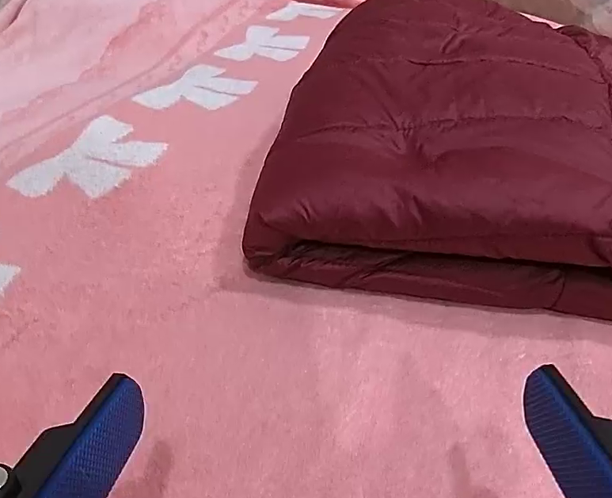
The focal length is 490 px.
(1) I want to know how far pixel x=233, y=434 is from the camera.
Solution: About 163 mm.
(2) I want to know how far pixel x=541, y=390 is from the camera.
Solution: About 102 mm.
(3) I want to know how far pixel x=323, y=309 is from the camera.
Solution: About 213 mm.
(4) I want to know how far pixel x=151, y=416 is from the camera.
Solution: About 166 mm.
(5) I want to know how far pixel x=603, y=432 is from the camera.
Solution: About 78 mm.
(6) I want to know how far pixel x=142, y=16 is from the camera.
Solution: About 536 mm.
